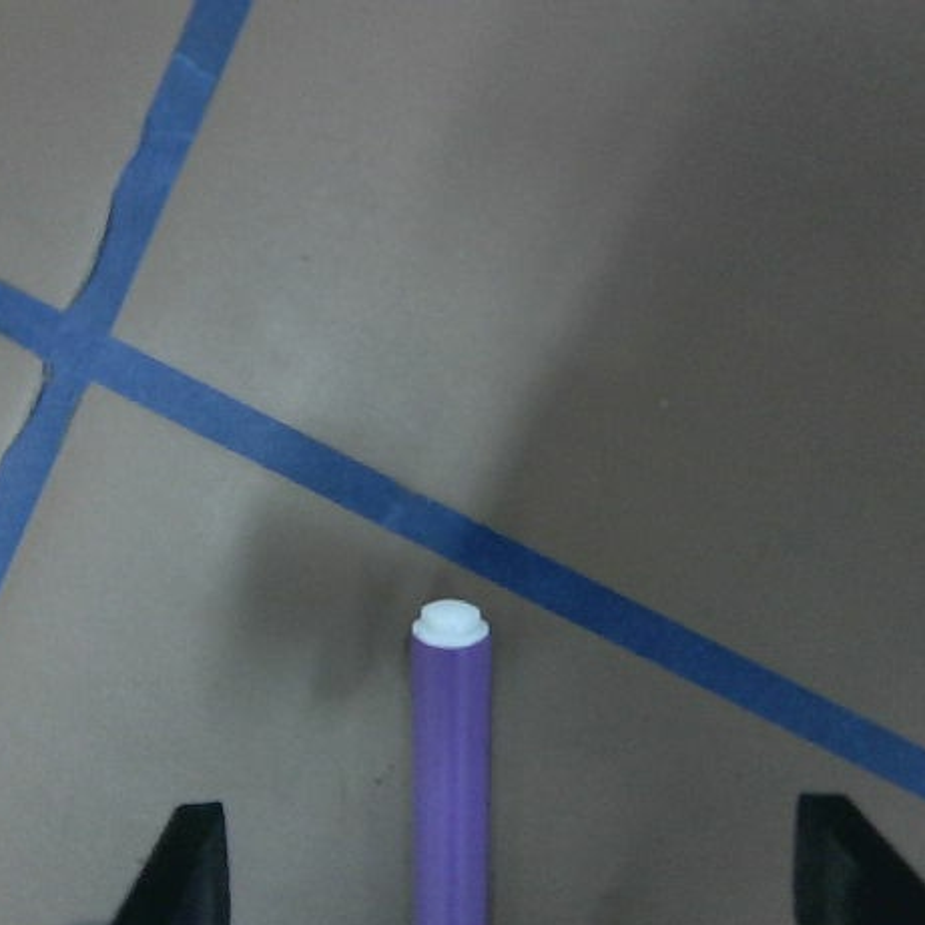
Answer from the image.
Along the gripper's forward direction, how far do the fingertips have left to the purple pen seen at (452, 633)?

Close to 1.1 in.

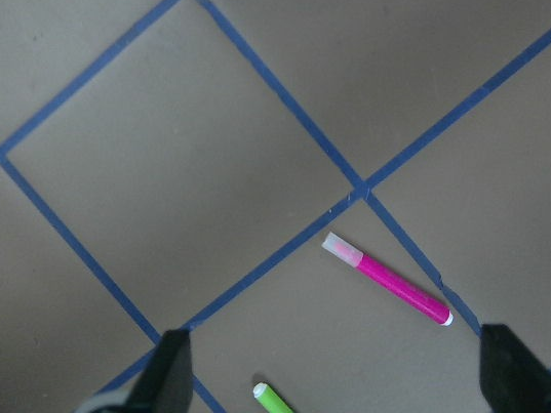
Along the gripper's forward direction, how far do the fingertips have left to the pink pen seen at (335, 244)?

Close to 10.3 in.

